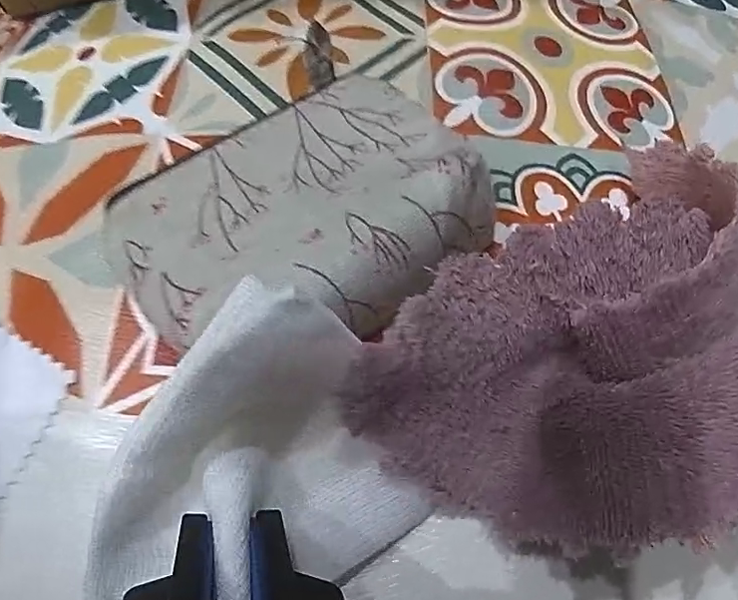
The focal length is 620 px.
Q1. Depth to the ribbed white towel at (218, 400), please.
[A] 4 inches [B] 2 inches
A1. [A]

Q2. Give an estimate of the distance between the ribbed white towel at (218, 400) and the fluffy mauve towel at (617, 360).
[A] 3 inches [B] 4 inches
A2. [A]

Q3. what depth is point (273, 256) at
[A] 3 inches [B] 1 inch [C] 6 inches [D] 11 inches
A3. [C]

